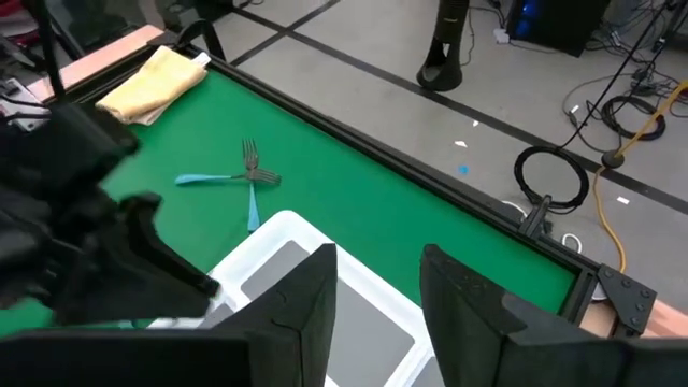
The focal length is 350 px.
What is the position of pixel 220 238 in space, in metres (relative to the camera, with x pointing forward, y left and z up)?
(0.494, 0.175, -0.061)

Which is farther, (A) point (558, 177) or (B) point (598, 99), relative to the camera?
(B) point (598, 99)

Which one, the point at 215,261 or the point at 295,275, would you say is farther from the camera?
the point at 215,261

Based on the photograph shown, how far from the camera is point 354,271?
42.0cm

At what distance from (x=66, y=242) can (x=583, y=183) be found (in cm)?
147.3

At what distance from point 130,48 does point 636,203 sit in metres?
1.865

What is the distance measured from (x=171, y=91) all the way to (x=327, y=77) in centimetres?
147.7

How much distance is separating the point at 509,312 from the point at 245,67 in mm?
2309

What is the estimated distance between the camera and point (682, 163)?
60.72 inches

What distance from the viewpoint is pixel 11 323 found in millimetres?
434

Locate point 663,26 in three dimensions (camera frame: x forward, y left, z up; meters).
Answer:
(2.047, -1.893, 0.999)

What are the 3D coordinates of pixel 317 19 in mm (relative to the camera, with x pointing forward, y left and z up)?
(2407, 186, 1214)

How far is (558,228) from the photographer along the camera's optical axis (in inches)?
54.87

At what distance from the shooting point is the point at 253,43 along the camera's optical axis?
7.487 ft

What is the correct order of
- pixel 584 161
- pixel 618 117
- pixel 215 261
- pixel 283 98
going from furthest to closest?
pixel 618 117, pixel 584 161, pixel 283 98, pixel 215 261

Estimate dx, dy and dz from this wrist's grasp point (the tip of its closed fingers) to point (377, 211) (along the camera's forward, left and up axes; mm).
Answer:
(399, -38, -5)

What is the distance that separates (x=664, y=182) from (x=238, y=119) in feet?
5.914

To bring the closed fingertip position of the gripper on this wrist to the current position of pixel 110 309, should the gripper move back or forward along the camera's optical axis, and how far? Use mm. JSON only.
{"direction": "forward", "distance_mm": 91}

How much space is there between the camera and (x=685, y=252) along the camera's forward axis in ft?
4.289

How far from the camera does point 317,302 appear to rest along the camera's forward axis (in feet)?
0.226

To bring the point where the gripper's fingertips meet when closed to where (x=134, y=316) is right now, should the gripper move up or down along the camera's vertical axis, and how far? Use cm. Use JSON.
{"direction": "down", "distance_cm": 5.5}

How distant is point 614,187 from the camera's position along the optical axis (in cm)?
149.0

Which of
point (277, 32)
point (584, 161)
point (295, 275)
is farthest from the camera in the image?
point (277, 32)

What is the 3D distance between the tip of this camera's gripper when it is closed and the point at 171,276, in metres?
0.164

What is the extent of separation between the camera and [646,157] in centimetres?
157.4

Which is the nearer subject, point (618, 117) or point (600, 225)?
point (600, 225)

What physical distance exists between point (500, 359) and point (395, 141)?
1.697m
